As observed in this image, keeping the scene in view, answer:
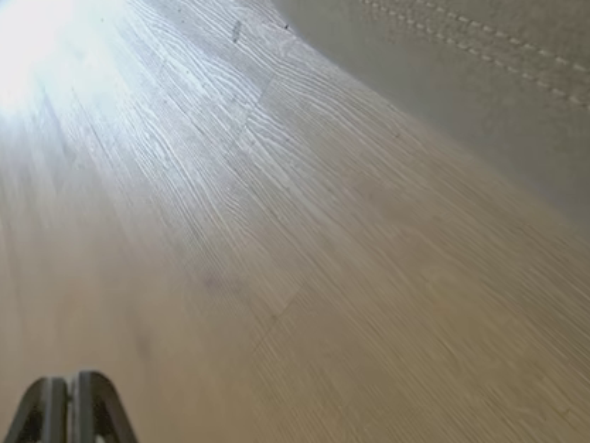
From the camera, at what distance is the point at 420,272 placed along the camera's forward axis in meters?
0.687

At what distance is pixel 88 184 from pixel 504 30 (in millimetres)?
1262

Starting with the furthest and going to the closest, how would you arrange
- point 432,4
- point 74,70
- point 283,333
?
point 74,70
point 283,333
point 432,4

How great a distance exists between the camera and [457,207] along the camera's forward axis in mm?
684

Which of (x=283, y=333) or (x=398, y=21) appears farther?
(x=283, y=333)

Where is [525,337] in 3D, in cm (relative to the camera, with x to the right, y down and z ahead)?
(16.4, 8.8, 59.3)

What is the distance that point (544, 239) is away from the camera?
61.2cm

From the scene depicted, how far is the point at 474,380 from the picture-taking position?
2.004 feet

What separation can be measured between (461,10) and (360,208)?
1.729ft

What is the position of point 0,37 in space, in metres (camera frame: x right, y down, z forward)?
(-1.128, -0.743, 2.623)

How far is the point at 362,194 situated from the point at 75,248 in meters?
0.761

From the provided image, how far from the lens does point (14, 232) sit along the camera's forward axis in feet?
5.645

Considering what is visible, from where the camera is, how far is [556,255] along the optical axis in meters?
0.598

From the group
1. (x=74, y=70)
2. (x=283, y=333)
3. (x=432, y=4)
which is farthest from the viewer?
(x=74, y=70)

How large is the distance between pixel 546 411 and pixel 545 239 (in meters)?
0.130

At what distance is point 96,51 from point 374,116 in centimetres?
101.0

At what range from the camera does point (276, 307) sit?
2.699 feet

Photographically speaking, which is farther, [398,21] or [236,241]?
[236,241]

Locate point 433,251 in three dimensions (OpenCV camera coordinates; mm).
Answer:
(115, 28, 686)

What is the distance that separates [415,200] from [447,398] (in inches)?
7.53

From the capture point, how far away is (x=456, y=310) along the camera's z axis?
64.6 cm

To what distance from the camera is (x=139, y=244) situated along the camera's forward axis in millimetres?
1135
